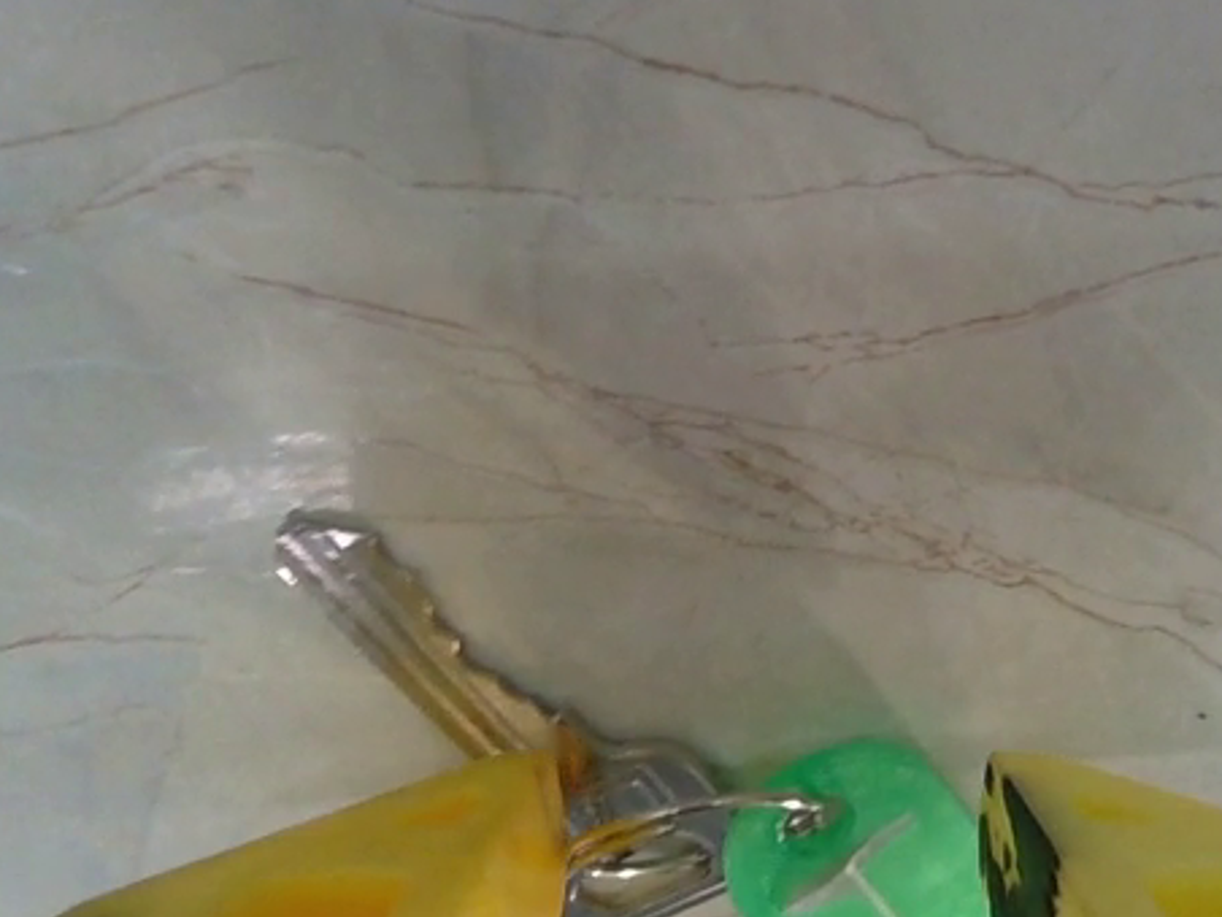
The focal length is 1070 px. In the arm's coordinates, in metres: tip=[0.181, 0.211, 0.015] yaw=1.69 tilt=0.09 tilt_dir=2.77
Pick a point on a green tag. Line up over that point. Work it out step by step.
Green tag: pixel (869, 902)
Going straight down, the gripper lands at: (766, 761)
Offset right in the picture ≈ 0.010 m
Offset up in the picture ≈ -0.016 m
Picture right, in the arm's axes = (cos(yaw), sin(yaw)) = (cos(1.69), sin(1.69)) = (-0.119, 0.993)
Picture up, in the arm's axes = (-sin(yaw), cos(yaw)) = (-0.993, -0.119)
Move = offset right × picture right + offset up × picture up = 0.010 × (-0.119, 0.993) + (-0.016) × (-0.993, -0.119) = (0.015, 0.012) m
Target = tip + move = (0.181, 0.211) + (0.015, 0.012) = (0.196, 0.223) m
Length of the move = √(0.015² + 0.012²) = 0.019 m
Already lined up (within 0.02 m)? 0.019 < 0.02, so yes
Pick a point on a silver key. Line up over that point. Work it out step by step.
Silver key: pixel (328, 553)
Going straight down, the gripper lands at: (766, 761)
Offset right in the picture ≈ -0.035 m
Offset up in the picture ≈ 0.023 m
Picture right, in the arm's axes = (cos(yaw), sin(yaw)) = (cos(1.69), sin(1.69)) = (-0.119, 0.993)
Picture up, in the arm's axes = (-sin(yaw), cos(yaw)) = (-0.993, -0.119)
Move = offset right × picture right + offset up × picture up = -0.035 × (-0.119, 0.993) + 0.023 × (-0.993, -0.119) = (-0.019, -0.037) m
Target = tip + move = (0.181, 0.211) + (-0.019, -0.037) = (0.162, 0.174) m
Length of the move = √((-0.019)² + (-0.037)²) = 0.042 m
Already lined up (within 0.02 m)? 0.042 ≥ 0.02, so no
